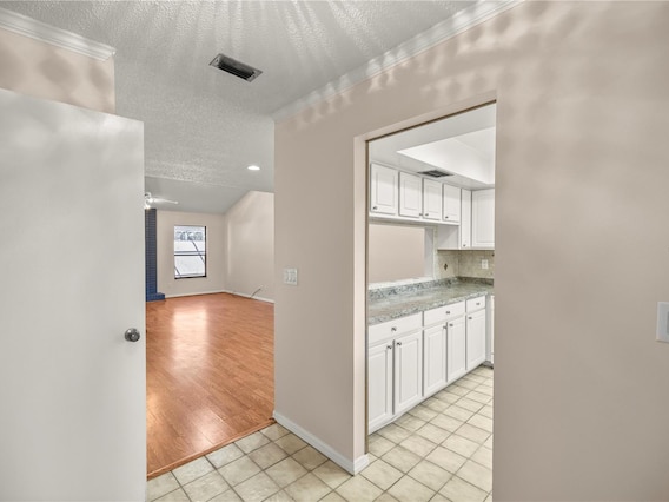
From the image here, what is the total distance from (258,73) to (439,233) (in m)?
2.84

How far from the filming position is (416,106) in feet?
5.16

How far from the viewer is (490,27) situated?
1.31 m

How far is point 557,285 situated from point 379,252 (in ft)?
7.19

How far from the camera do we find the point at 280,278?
7.87 ft

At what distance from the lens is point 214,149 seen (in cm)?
324

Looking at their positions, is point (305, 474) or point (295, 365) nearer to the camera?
point (305, 474)

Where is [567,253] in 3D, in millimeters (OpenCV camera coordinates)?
(833, 11, 1138)

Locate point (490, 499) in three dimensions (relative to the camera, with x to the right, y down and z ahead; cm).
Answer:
(84, 133, 171)

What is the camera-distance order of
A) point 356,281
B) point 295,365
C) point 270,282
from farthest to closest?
point 270,282, point 295,365, point 356,281

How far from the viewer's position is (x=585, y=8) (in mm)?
1087

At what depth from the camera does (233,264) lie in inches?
363

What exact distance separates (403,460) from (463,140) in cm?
279

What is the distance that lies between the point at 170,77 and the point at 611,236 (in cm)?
227

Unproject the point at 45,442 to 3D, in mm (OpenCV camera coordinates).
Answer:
(-1174, 777, 1288)

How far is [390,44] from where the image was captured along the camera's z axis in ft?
5.18

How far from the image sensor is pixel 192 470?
193 centimetres

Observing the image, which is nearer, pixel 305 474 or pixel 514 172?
pixel 514 172

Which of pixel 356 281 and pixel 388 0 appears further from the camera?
pixel 356 281

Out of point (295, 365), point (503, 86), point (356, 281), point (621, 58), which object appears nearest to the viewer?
point (621, 58)

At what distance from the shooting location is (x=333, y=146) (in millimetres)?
1984

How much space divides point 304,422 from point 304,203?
1530 millimetres

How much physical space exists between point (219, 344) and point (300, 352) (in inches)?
106
